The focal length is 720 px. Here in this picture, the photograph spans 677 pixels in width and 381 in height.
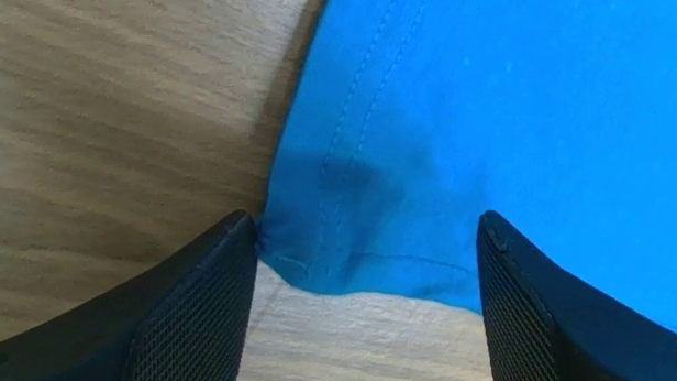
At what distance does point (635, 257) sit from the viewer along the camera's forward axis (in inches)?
8.09

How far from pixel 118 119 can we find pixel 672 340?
0.103 m

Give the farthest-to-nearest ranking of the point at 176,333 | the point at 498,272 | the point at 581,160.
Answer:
the point at 581,160 → the point at 498,272 → the point at 176,333

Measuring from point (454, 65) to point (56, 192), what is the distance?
0.088 metres

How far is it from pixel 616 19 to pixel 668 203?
0.201 ft

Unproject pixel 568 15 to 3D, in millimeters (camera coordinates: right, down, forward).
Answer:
(57, -43, 169)

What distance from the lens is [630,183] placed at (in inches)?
7.69

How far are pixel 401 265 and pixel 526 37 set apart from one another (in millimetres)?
63

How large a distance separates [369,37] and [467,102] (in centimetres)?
3.1

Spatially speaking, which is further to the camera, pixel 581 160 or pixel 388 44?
pixel 581 160

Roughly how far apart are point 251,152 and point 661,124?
0.116 meters

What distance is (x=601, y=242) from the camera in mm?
199

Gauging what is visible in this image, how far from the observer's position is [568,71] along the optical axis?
0.573 feet

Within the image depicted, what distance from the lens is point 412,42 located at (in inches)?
6.15

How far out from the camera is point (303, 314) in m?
0.169

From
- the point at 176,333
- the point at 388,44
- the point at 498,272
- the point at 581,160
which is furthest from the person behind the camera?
the point at 581,160

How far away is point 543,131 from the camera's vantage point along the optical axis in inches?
7.02

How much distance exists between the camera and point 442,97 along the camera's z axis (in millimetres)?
163

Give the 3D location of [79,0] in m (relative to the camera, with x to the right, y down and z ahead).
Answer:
(-0.046, -0.034, 0.129)

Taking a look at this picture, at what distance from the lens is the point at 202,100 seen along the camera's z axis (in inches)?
5.65

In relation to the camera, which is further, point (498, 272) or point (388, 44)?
point (388, 44)

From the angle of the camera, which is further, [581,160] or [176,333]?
[581,160]

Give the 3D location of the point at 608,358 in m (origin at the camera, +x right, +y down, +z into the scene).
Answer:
(0.028, 0.017, 0.073)
